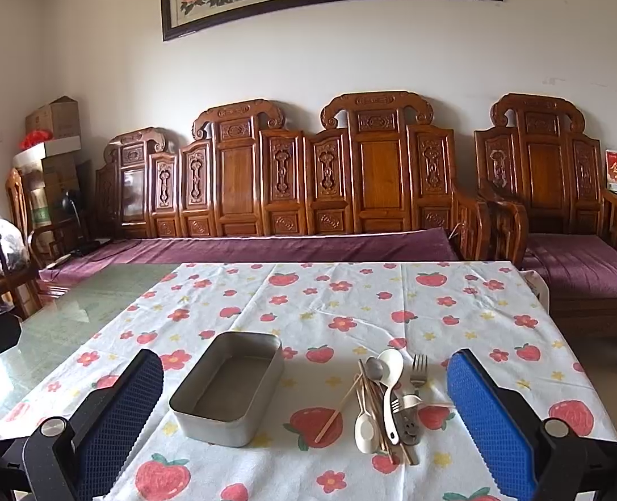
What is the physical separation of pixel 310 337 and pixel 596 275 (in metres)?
0.989

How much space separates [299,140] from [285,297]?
1.010m

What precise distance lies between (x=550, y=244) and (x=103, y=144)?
254.9 cm

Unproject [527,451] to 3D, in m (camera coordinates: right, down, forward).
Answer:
(0.053, 0.048, 0.062)

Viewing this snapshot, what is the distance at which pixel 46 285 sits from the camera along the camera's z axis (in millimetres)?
1506

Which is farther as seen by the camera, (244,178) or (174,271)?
(244,178)

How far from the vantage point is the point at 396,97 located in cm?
145.9

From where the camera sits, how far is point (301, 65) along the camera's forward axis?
154.5 centimetres

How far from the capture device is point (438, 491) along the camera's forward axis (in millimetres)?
316

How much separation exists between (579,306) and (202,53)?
2.051 m

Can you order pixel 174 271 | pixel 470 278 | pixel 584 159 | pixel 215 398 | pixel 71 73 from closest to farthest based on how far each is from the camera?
1. pixel 215 398
2. pixel 470 278
3. pixel 174 271
4. pixel 584 159
5. pixel 71 73

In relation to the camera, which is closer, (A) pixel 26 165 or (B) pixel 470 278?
(B) pixel 470 278

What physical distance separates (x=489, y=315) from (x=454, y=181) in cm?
95.6

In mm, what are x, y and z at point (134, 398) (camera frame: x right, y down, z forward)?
(-53, 45, 91)

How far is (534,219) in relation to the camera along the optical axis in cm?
137.1

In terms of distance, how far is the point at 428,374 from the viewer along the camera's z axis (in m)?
0.517

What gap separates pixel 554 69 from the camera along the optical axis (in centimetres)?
122.6

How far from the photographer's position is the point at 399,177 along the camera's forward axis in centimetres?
152.3

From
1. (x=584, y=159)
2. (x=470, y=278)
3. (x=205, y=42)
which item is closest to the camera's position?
(x=470, y=278)

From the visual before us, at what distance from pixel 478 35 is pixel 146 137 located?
6.101ft

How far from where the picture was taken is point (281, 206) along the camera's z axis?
5.496ft

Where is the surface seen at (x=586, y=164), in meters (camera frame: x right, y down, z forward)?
(1.339, -0.423, 1.255)

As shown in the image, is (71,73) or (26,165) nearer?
(26,165)
